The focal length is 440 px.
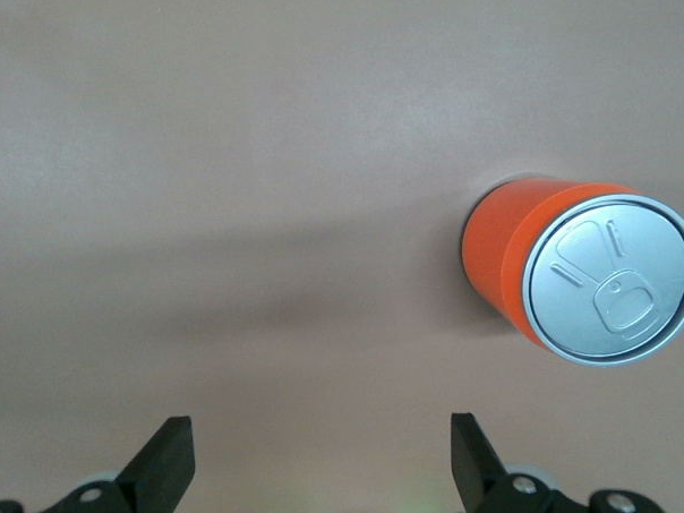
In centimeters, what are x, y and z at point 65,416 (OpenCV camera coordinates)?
(-42.4, 24.5, 67.2)

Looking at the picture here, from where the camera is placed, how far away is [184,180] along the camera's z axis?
1.939 feet

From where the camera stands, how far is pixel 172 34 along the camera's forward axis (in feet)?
1.816

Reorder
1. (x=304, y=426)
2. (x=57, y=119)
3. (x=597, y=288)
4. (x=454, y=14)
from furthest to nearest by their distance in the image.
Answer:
(x=304, y=426)
(x=57, y=119)
(x=454, y=14)
(x=597, y=288)

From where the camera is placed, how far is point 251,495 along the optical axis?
0.691m

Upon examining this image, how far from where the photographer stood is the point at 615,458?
656mm

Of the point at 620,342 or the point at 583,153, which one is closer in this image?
the point at 620,342

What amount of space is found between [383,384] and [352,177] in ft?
0.997

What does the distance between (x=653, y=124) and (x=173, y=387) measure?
0.758m

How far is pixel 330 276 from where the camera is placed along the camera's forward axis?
61.2 cm

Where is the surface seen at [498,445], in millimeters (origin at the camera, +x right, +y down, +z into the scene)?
(240, 290, 659)

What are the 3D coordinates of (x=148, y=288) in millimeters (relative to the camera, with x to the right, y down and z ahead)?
(-273, 45, 625)

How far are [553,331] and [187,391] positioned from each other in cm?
51.5

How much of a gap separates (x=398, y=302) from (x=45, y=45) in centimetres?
56.5

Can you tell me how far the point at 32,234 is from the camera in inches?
24.15

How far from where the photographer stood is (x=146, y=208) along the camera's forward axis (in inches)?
23.66

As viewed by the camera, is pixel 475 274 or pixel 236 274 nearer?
pixel 475 274

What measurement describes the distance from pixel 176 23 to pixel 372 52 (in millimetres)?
248

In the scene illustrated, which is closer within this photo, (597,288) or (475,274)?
(597,288)

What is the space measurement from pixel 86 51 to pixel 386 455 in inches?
27.51

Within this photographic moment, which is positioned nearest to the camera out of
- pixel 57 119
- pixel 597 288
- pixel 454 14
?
pixel 597 288

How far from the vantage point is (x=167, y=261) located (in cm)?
61.5

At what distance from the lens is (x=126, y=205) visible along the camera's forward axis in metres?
0.601
